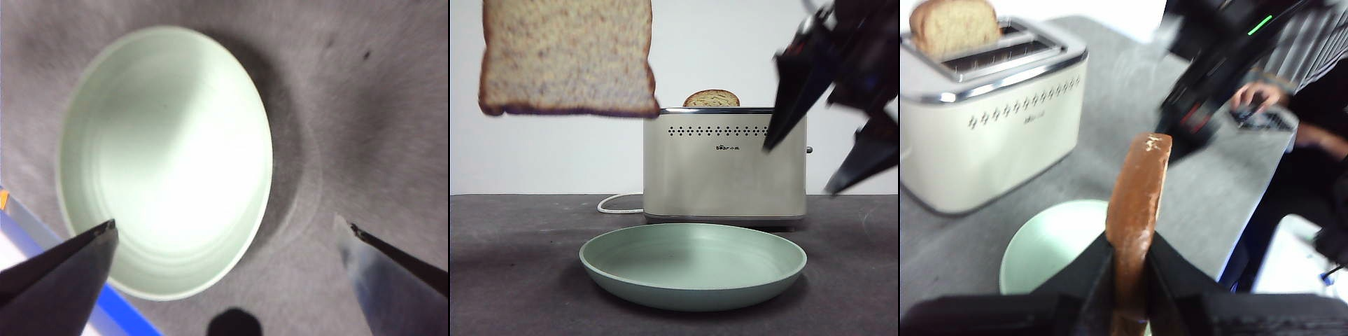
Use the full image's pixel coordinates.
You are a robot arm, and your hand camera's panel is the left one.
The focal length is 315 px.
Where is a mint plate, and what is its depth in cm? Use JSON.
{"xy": [168, 155], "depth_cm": 25.0}
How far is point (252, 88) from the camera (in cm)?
19.8
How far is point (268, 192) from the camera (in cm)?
19.3
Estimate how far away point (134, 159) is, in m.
0.267
